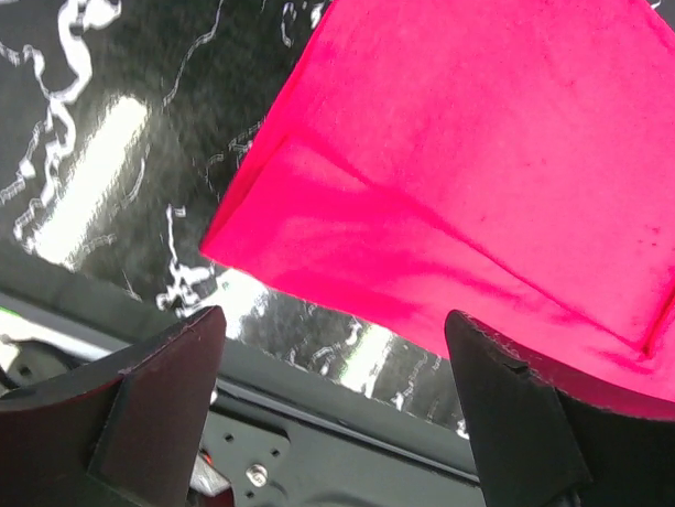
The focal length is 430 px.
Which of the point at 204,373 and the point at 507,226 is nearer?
the point at 204,373

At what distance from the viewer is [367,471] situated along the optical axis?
1.236 feet

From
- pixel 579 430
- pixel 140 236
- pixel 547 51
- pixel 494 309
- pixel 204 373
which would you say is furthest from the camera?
pixel 494 309

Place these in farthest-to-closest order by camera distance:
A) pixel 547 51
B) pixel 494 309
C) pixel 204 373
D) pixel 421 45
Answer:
pixel 494 309 > pixel 547 51 > pixel 421 45 > pixel 204 373

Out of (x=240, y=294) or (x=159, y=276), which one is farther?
(x=240, y=294)

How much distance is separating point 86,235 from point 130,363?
0.691 ft

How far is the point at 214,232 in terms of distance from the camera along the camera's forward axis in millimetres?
286

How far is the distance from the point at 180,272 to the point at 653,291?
0.451m

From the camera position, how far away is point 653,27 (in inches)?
13.95

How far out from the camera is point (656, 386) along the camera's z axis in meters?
0.467

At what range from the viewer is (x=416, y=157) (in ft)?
1.029

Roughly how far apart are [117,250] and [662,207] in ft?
1.552

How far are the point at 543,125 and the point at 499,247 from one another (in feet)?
0.341

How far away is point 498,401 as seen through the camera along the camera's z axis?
0.324 feet

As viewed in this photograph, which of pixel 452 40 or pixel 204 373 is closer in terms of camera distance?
pixel 204 373

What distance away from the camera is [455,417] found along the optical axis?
15.50 inches

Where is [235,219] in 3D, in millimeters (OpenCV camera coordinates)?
(-68, -22, 286)

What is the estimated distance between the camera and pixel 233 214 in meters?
0.285

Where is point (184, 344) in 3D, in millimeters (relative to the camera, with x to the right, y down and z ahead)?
(-39, 23, 109)

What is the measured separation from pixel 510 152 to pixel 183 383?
313 mm

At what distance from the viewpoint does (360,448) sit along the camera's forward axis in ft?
1.213

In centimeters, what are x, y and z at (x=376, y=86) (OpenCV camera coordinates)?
(2.6, -11.3, 29.3)

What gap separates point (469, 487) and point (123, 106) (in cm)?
44.6
